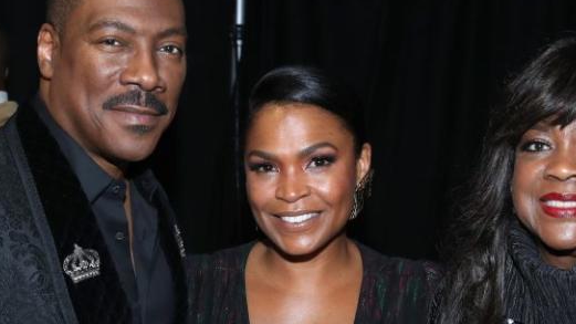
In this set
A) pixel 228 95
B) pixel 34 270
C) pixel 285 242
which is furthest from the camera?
pixel 228 95

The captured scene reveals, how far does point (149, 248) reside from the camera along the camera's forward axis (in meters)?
2.03

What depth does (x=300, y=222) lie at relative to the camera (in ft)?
6.92

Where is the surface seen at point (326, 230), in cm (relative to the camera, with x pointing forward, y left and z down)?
(213, -9, 15)

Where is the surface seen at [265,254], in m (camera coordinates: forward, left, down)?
(2.24, 0.05, 0.22)

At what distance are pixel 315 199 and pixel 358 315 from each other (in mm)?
273

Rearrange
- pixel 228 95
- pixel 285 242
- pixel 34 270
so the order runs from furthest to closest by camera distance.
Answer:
pixel 228 95
pixel 285 242
pixel 34 270

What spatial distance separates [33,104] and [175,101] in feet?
0.90

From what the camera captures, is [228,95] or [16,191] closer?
[16,191]

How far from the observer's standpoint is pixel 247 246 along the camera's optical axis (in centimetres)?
230

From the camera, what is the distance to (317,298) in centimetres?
215

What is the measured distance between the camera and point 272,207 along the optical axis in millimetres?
2110

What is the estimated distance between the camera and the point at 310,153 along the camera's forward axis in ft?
6.89

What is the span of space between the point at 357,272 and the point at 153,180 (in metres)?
0.51

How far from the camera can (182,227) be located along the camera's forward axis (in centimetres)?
344

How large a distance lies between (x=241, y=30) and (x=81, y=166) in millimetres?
1595

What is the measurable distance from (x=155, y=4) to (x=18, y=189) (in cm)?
46

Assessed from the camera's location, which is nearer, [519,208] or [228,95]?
[519,208]

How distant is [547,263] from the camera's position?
6.22ft

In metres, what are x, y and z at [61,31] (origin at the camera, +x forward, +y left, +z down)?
(1.94, 0.45, -0.26)

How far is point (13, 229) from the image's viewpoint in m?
1.67

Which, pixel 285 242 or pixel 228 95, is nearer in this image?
pixel 285 242

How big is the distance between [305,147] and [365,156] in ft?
0.70
